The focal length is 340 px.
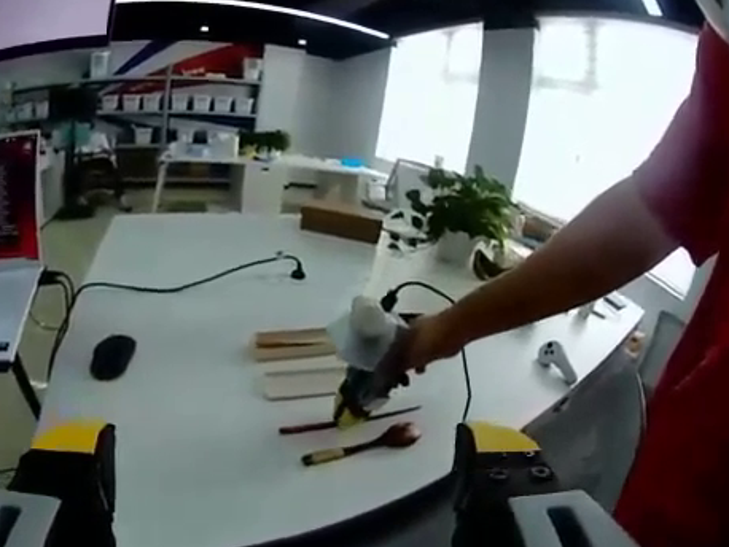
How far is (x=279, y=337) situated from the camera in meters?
0.577

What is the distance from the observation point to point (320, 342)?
0.598m

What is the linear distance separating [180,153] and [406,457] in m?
3.514

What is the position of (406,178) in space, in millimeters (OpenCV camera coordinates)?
(417, -881, 3074)

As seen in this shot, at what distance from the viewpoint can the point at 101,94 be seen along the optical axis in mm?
3865

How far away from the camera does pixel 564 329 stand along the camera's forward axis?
909 mm

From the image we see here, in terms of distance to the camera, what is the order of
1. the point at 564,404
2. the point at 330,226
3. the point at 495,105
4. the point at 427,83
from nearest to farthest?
the point at 564,404
the point at 330,226
the point at 495,105
the point at 427,83

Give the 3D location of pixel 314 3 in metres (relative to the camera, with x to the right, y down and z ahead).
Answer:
(-0.468, -3.703, 3.500)

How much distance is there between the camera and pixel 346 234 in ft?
4.059

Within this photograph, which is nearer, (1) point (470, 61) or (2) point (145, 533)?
(2) point (145, 533)

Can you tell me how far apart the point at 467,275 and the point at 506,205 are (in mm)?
305

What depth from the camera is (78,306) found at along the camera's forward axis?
499 millimetres

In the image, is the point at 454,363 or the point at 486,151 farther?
the point at 486,151

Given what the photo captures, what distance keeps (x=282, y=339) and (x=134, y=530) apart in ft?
1.334

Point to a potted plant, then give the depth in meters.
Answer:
(463, 209), 1.153 meters

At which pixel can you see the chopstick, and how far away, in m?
(312, 426), 0.429 m

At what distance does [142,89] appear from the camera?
4191 mm

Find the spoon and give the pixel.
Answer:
(362, 442)

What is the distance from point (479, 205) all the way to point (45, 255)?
3368 millimetres

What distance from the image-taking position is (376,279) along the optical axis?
955 mm
